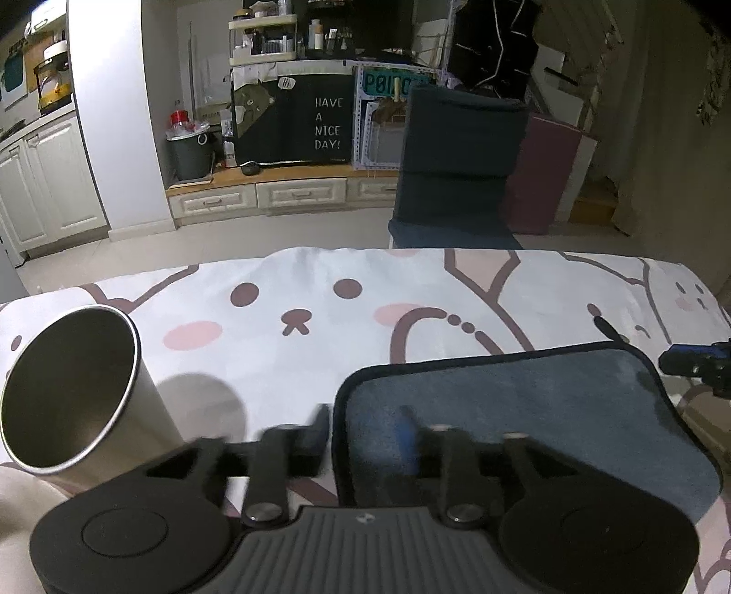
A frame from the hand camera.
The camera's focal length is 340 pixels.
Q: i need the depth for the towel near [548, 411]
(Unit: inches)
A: 8.5 inches
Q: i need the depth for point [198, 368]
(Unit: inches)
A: 8.9 inches
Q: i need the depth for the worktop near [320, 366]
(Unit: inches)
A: 9.4 inches
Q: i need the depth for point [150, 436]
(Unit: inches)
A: 4.9 inches
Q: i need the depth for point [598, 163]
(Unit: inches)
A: 83.1 inches
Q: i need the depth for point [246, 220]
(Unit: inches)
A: 68.0 inches
